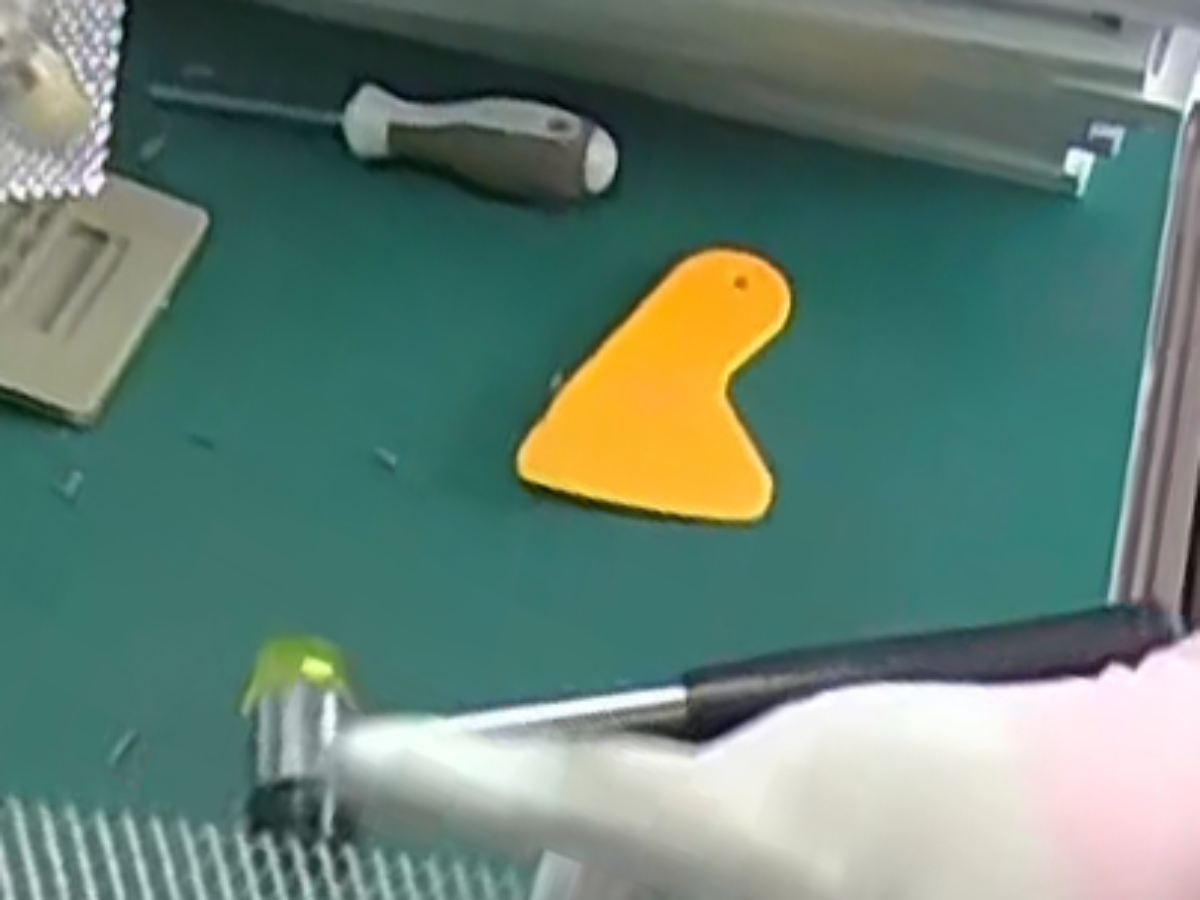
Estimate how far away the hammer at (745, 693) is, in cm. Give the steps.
Opposite edges: (254, 676), (1178, 634)
Real span across the view ≈ 24.2 cm
Apparent span = √((1178 − 254)² + (676 − 634)²) = 925 px
Focal length ≈ 2000 px
Depth = focal length × real span / apparent span = 2000 × 24.2 / 925 = 52.3 cm
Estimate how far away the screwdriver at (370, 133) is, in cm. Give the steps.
Opposite edges: (147, 88), (618, 166)
Real span across the view ≈ 15.3 cm
Apparent span = √((618 − 147)² + (166 − 88)²) = 477 px
Depth = focal length × real span / apparent span = 2000 × 15.3 / 477 = 64.2 cm
